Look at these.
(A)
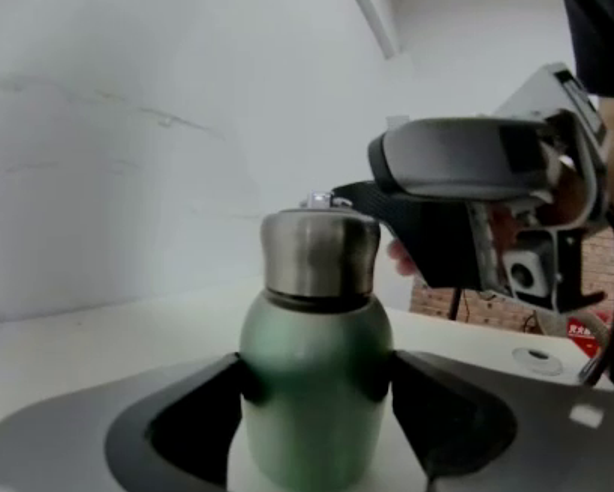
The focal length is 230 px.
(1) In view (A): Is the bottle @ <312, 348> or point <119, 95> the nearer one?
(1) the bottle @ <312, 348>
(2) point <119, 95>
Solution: (1) the bottle @ <312, 348>
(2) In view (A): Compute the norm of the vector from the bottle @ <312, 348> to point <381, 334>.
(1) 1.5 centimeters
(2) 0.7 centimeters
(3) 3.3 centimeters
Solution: (3) 3.3 centimeters
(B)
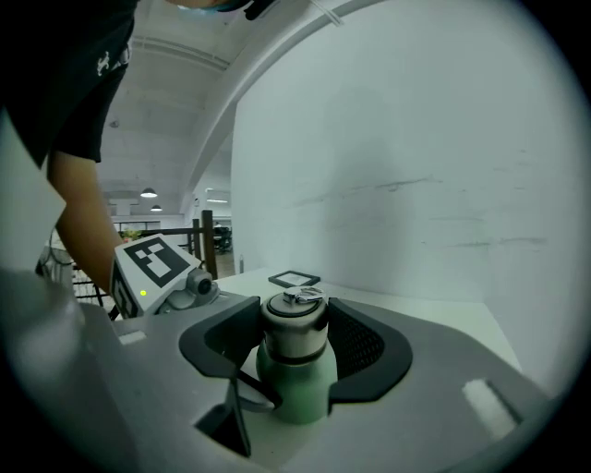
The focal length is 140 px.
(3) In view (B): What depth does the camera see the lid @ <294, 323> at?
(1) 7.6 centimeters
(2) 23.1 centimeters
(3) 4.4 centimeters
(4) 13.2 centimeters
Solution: (1) 7.6 centimeters
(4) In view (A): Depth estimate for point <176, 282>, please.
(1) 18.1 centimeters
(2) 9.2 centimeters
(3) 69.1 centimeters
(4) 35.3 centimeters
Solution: (4) 35.3 centimeters
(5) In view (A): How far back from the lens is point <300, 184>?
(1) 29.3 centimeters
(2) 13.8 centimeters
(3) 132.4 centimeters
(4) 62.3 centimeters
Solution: (4) 62.3 centimeters
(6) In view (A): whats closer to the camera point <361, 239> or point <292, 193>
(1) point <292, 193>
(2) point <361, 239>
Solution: (2) point <361, 239>
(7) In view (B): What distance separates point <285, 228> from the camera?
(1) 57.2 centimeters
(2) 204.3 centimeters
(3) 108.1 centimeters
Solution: (1) 57.2 centimeters
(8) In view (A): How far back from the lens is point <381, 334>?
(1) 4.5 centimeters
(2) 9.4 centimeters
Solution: (2) 9.4 centimeters
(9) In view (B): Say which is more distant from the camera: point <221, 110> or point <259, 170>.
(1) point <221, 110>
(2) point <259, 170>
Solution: (1) point <221, 110>
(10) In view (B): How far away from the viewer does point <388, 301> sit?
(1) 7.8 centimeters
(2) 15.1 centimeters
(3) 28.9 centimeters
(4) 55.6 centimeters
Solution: (3) 28.9 centimeters
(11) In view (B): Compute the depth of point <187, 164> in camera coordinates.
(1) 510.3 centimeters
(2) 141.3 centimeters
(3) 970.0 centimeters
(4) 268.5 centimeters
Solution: (4) 268.5 centimeters
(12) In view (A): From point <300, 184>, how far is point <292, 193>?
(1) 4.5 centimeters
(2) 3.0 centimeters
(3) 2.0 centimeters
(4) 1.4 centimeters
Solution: (1) 4.5 centimeters
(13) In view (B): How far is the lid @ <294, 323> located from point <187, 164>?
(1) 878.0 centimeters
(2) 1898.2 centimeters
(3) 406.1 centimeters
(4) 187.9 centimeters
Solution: (3) 406.1 centimeters
